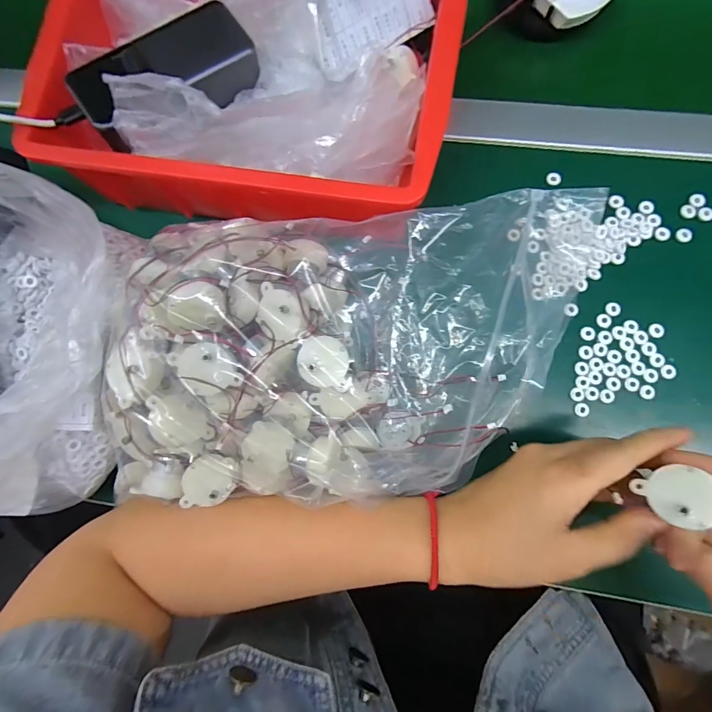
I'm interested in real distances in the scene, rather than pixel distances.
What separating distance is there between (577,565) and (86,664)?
262mm

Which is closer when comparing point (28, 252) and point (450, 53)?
point (450, 53)

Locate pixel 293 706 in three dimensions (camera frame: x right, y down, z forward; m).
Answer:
(-0.035, 0.193, 0.210)

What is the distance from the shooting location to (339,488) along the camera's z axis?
0.24m

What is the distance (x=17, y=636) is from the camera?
192mm

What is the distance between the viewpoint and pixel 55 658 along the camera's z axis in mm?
186

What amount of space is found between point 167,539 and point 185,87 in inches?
10.72

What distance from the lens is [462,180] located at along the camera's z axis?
353mm

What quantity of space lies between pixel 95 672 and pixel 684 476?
1.038 ft

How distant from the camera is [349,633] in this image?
0.30 m

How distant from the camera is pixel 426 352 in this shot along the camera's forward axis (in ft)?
0.72

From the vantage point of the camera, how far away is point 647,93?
0.80 meters

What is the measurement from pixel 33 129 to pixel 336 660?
424mm

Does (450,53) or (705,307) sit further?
(705,307)

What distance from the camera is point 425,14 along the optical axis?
285mm

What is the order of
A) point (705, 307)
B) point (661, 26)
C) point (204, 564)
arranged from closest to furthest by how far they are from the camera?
point (204, 564)
point (705, 307)
point (661, 26)

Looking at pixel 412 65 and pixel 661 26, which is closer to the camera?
pixel 412 65

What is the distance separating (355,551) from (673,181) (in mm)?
380

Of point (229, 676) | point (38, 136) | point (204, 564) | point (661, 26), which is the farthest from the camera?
point (661, 26)

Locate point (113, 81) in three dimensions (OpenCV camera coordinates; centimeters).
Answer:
(-14.5, -16.4, 22.8)

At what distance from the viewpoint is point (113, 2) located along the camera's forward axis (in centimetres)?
29.2

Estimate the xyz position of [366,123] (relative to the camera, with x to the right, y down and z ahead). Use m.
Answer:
(0.007, -0.155, 0.254)

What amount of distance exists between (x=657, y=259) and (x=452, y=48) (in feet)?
0.73
